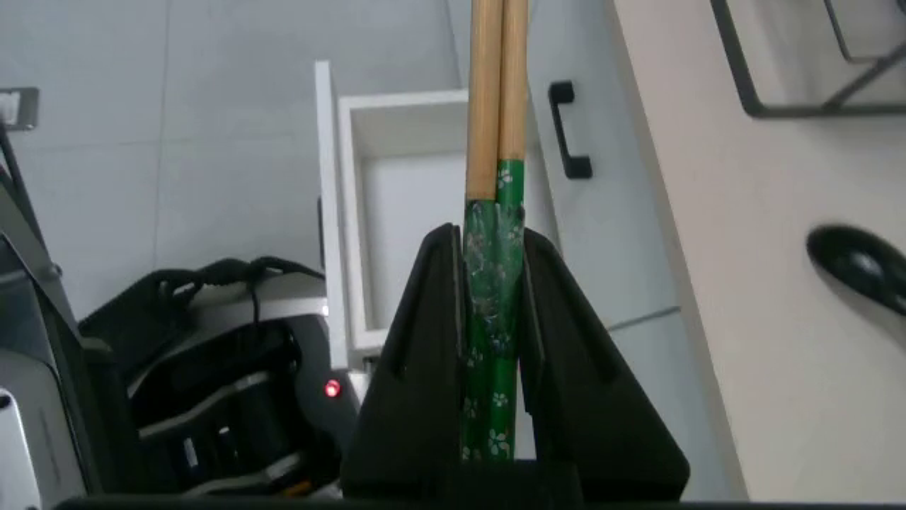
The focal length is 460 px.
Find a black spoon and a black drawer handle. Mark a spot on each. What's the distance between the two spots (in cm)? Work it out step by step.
Black spoon: pixel (857, 257), depth ≈ 26.9 cm
Black drawer handle: pixel (561, 94), depth ≈ 41.3 cm
Gap across the image ≈ 20.1 cm
Depth gap = 41.3 - 26.9 = 14.4 cm
Total distance = √(gap across the image² + depth gap²) = √(20.1² + 14.4²) = 24.7 cm
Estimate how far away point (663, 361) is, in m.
0.29
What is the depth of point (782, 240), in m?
0.29
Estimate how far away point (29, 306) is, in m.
0.27
